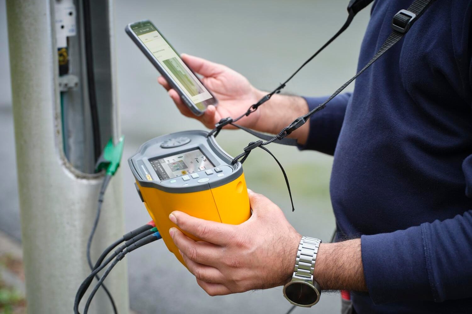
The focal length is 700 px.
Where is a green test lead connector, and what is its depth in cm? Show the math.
Pixel: (111, 156)
Endpoints: (98, 171), (123, 135)
Span in the image = sqrt((123 - 98)^2 + (171 - 135)^2) = 44 px
True span ≈ 7.4 cm
Depth = focal length * true span / span in the image = 700 * 7.4 / 44 = 117.7 cm
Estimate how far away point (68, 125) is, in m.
1.150
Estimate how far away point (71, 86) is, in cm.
113.1
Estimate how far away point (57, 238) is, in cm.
111.9
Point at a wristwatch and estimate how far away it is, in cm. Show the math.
Pixel: (304, 275)
Endpoints: (300, 305), (309, 237)
Span in the image = sqrt((309 - 300)^2 + (305 - 237)^2) = 69 px
True span ≈ 8.7 cm
Depth = focal length * true span / span in the image = 700 * 8.7 / 69 = 88.3 cm
